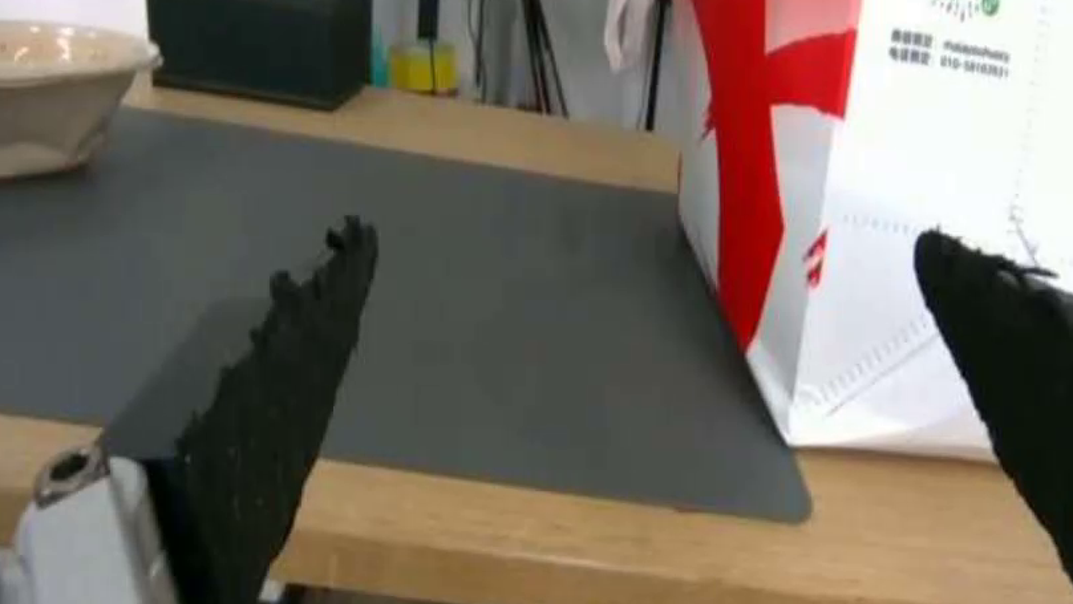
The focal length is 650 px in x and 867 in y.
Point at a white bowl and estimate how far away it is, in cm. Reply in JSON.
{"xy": [37, 89], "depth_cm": 43.7}
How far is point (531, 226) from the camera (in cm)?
56.9
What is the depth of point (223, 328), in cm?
9.2
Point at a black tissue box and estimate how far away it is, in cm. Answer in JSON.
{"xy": [245, 39], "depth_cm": 71.9}
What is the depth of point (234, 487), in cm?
8.4
